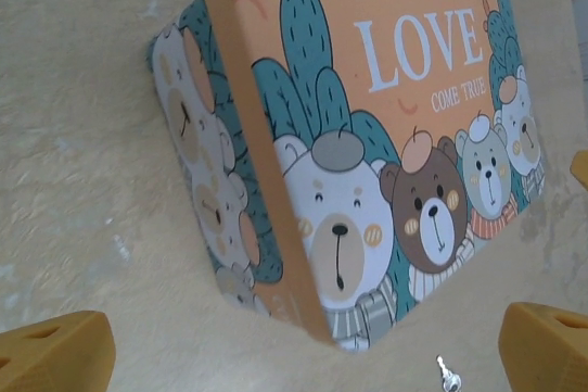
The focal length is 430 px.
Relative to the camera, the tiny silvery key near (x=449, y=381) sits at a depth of twenty-nine centimetres.
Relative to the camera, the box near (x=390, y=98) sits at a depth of sixteen centimetres.
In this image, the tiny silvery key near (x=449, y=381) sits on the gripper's right.
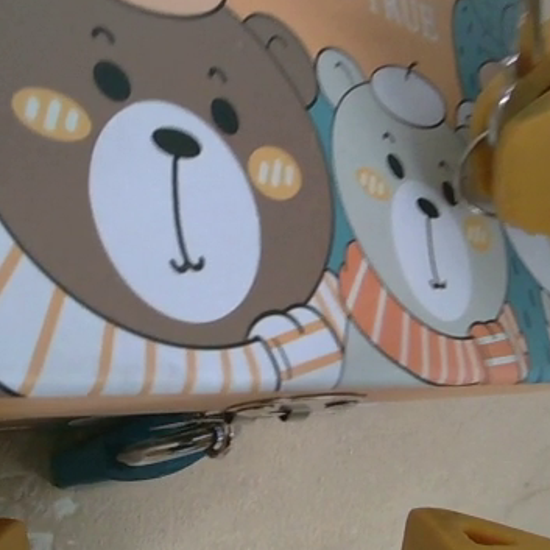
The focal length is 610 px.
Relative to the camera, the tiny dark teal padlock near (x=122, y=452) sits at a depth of eleven centimetres.
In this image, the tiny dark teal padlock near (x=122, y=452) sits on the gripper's left.
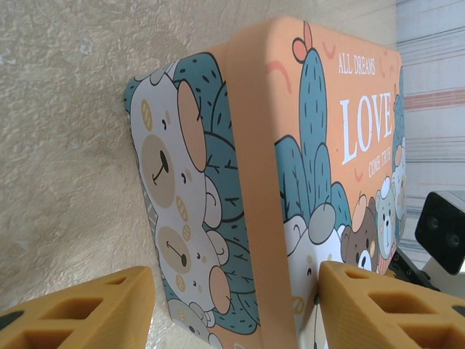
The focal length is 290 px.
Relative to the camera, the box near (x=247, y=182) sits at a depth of nine centimetres.
